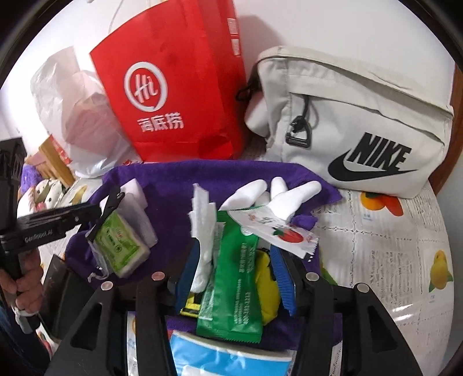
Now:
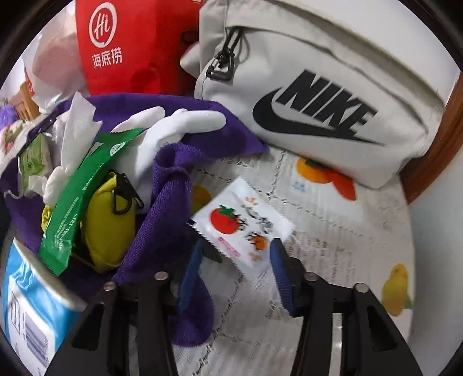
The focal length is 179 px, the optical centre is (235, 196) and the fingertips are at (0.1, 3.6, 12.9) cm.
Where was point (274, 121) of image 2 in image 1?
[344, 173]
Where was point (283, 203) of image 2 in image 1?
[362, 234]
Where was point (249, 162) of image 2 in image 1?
[332, 209]
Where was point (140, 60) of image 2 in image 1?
[207, 125]
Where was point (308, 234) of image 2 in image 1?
[381, 250]
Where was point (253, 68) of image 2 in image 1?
[327, 136]
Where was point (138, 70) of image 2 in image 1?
[205, 136]
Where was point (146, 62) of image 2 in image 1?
[215, 128]
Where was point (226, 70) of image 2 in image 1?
[305, 138]
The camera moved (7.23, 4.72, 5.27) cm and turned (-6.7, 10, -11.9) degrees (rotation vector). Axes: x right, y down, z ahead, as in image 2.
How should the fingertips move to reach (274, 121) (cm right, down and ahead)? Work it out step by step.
In image 1: (344, 173)
Lens distortion: too large to triangulate
Depth: about 16.2 cm
Right of the camera: about 3.8 cm
Down from the camera: about -7.5 cm
From the fingertips = (right, down, depth) - fingertips = (3.8, -7.5, 16.2) - (0.1, 3.6, 12.9) = (3.7, -11.1, 3.3) cm
Would closing now pinch that exact spot? no
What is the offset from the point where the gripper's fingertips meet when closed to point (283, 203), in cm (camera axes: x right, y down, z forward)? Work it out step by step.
In image 1: (362, 234)
Lens distortion: too large to triangulate
Depth: about 15.8 cm
Right of the camera: about 4.4 cm
Down from the camera: about 0.6 cm
From the fingertips = (right, down, depth) - fingertips = (4.4, 0.6, 15.8) - (0.1, 3.6, 12.9) = (4.3, -3.0, 2.9) cm
Would closing now pinch that exact spot? no
